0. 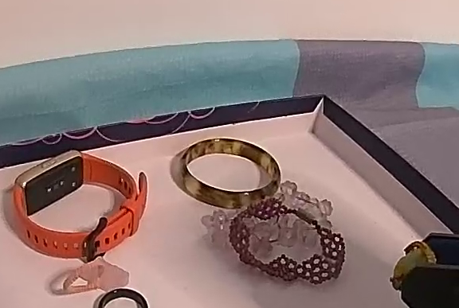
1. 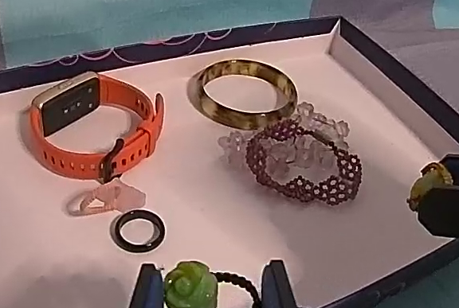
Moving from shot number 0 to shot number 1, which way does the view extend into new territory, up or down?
down
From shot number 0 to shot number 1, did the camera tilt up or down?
down
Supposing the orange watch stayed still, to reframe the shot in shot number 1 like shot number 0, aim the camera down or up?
up
